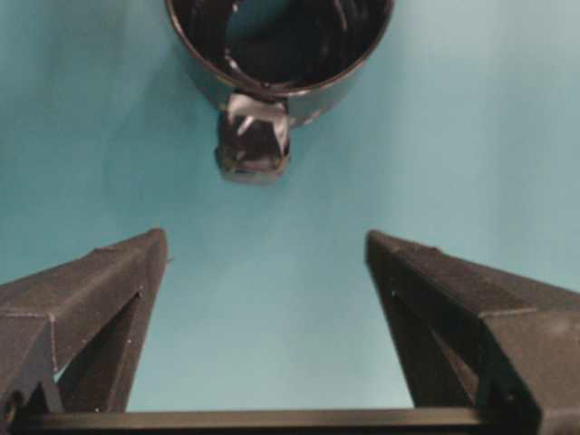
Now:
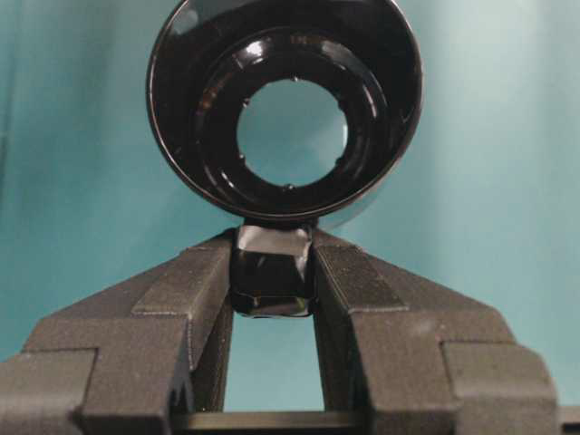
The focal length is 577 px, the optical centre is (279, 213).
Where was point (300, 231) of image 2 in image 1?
moved
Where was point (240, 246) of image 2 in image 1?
moved
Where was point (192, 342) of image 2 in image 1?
on the gripper
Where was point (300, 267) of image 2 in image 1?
moved
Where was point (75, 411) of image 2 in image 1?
on the gripper
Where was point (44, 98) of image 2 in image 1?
out of view
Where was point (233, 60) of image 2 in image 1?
out of view
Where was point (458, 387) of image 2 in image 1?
on the gripper
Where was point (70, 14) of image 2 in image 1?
out of view
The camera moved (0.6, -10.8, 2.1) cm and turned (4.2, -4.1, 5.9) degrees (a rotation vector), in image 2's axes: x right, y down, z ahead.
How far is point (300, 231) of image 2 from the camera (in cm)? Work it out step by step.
In image 1: it moved, so can't triangulate
Depth by eye ≈ 13.3 cm
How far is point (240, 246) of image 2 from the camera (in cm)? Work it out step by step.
In image 1: it moved, so can't triangulate
Depth by eye ≈ 13.1 cm
